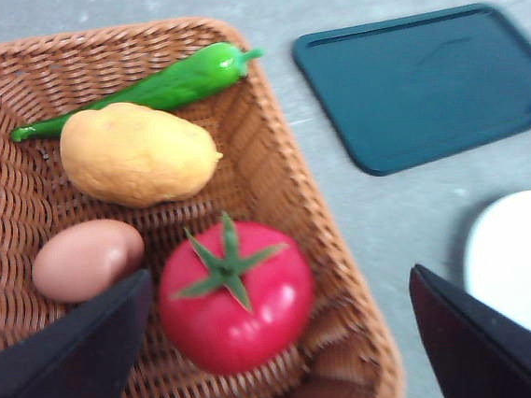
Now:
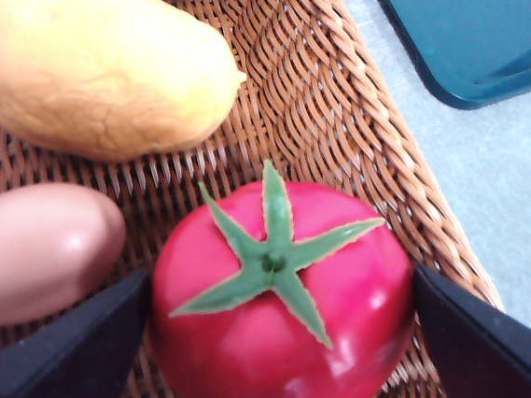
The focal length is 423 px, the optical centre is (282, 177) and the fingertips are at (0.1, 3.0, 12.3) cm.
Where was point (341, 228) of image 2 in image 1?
[264, 250]
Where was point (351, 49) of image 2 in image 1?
[283, 140]
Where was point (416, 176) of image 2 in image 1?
[319, 213]
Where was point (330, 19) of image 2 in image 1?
[271, 123]
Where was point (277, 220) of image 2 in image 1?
[230, 247]
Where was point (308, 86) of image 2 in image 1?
[262, 162]
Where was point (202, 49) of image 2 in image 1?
[195, 142]
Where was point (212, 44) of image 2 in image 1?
[199, 137]
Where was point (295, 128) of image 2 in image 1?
[255, 188]
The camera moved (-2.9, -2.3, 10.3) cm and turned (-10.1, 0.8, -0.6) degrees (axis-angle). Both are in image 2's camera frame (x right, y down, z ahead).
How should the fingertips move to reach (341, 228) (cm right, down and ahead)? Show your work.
Match in image 1: (264, 250)
Lens distortion: small
Without the rotation = (264, 250) rotated by (10.1, -0.8, 0.6) degrees = (258, 175)
Parallax in x = 258 - 341 = -83 px
Pixels from centre = 258 - 282 = -24 px
Depth = (focal length * move right - pixels from centre * move ahead) / parallax = (423 * (-2.9) - (-24) * 10.3) / (-83) = (-1226.7 - (-247.2)) / (-83) = -979.5 / (-83) = 11.8 cm
Right of the camera = (x - centre x) * depth / focal length = (341 - 282) * 11.8 / 423 = 1.6 cm
Down from the camera = (y - centre y) * depth / focal length = (228 - 177) * 11.8 / 423 = 1.4 cm
Offset = (right, down, depth) - fingertips = (1.6, 1.4, 11.8) - (0.1, 3.0, 12.3) = (1.5, -1.6, -0.5) cm
Would closing now pinch that exact spot? maybe
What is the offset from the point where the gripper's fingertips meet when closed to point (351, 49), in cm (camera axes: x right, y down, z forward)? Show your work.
Match in image 1: (283, 140)
Lens distortion: small
Without the rotation = (283, 140) rotated by (10.1, -0.8, 0.6) degrees = (278, 63)
Parallax in x = 278 - 351 = -73 px
Pixels from centre = 278 - 282 = -4 px
Depth = (focal length * move right - pixels from centre * move ahead) / parallax = (423 * (-2.9) - (-4) * 10.3) / (-73) = (-1226.7 - (-41.2)) / (-73) = -1185.5 / (-73) = 16.2 cm
Right of the camera = (x - centre x) * depth / focal length = (351 - 282) * 16.2 / 423 = 2.6 cm
Down from the camera = (y - centre y) * depth / focal length = (49 - 177) * 16.2 / 423 = -4.9 cm
Offset = (right, down, depth) - fingertips = (2.6, -4.9, 16.2) - (0.1, 3.0, 12.3) = (2.5, -7.9, 3.9) cm
Would closing now pinch that exact spot? no
